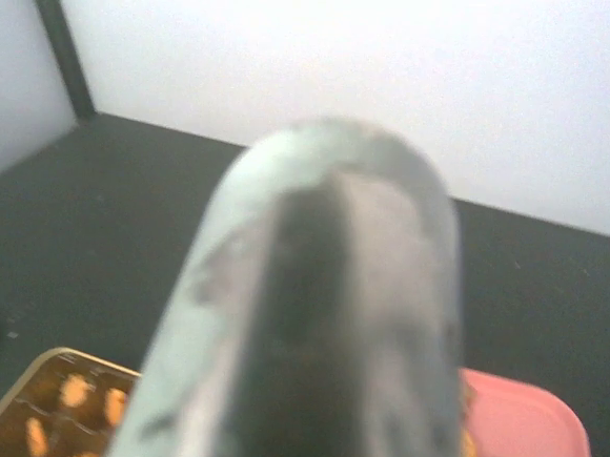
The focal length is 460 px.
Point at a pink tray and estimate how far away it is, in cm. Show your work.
Location: (523, 426)
Edges: (475, 439), (586, 434)
Size in the image = √((586 − 475)² + (439 − 434)²) = 111 px
True size ≈ 7.6 cm
Depth = focal length × true size / size in the image = 460 × 7.6 / 111 = 31.5 cm
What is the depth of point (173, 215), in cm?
57.2
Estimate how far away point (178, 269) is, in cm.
50.0
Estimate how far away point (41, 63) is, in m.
0.764
